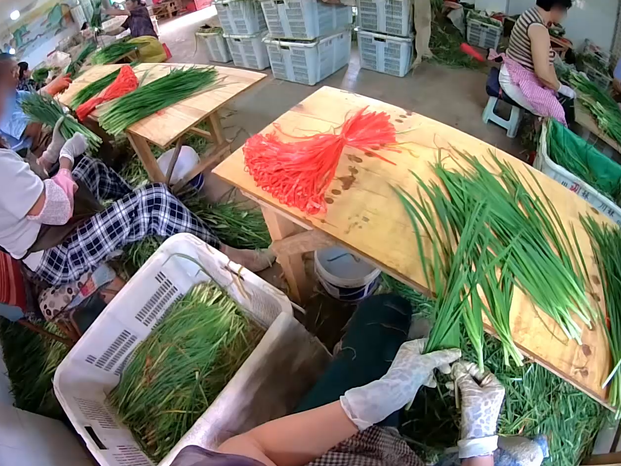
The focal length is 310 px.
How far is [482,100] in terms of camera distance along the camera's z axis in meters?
2.295

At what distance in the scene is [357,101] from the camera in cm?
80.7

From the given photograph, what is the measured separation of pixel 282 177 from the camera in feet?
1.817

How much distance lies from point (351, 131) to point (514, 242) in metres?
0.416

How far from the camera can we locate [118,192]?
1288 millimetres

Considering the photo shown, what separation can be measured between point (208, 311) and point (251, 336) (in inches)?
6.86

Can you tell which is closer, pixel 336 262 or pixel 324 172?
pixel 324 172

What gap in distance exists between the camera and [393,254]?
19.33 inches

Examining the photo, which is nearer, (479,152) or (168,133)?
(479,152)

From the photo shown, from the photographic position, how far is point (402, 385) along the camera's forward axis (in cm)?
34.2

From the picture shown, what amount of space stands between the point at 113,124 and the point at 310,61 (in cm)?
170.4

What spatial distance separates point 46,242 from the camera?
670 millimetres

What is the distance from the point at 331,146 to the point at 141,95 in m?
0.763

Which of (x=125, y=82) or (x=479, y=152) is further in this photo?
(x=125, y=82)

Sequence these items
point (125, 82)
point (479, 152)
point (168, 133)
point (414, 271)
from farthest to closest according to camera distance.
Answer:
point (125, 82) → point (168, 133) → point (479, 152) → point (414, 271)

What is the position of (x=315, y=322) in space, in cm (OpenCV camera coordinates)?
(2.2, 33.4, 111.2)

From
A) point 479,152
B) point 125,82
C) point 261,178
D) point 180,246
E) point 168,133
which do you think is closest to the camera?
point 261,178

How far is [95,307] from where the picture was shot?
1197 mm

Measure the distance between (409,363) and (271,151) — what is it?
1.448 feet

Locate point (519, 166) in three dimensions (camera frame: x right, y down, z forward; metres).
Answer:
(0.516, -0.164, 0.605)

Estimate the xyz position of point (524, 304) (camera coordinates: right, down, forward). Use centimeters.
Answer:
(36.7, 11.6, 41.3)

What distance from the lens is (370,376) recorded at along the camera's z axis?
1.564 ft

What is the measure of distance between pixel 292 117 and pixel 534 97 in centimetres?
160.3
